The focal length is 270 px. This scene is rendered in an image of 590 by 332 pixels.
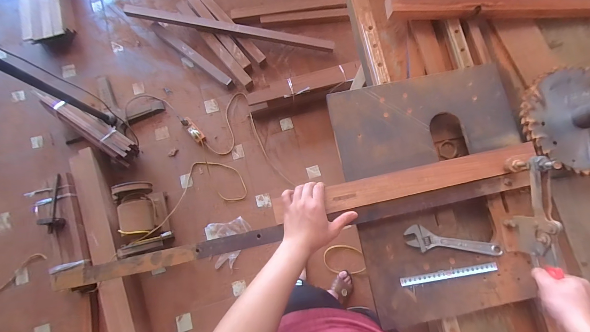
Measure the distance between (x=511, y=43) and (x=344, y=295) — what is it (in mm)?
1179

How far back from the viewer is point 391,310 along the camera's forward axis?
0.525m

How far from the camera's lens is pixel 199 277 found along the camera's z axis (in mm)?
1354

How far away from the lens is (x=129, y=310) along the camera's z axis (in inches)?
49.04

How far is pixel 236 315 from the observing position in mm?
364

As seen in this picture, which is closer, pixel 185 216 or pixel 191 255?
pixel 191 255

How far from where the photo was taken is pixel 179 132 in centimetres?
151.5

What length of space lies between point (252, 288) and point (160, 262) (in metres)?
0.230

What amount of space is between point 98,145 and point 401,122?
4.775 ft

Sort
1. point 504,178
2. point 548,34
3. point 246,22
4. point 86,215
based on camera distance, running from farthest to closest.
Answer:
point 246,22 → point 86,215 → point 548,34 → point 504,178

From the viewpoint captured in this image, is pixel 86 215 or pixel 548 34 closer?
pixel 548 34

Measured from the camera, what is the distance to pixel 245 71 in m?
1.518

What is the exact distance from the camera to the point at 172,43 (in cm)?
156.1

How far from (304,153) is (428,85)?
905mm

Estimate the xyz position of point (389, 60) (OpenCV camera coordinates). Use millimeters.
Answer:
(242, -269, 680)

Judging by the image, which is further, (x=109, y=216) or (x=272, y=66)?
(x=272, y=66)

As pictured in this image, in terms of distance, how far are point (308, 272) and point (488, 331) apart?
0.864 m

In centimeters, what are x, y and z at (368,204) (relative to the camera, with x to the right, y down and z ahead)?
(15.0, 7.8, 53.8)

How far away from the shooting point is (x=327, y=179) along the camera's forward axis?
1443 mm

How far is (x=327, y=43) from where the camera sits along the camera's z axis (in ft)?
5.082

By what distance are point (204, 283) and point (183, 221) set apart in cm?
33.1

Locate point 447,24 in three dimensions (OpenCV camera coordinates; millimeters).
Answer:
(386, -357, 670)

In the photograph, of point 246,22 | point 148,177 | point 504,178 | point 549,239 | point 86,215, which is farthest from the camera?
point 246,22
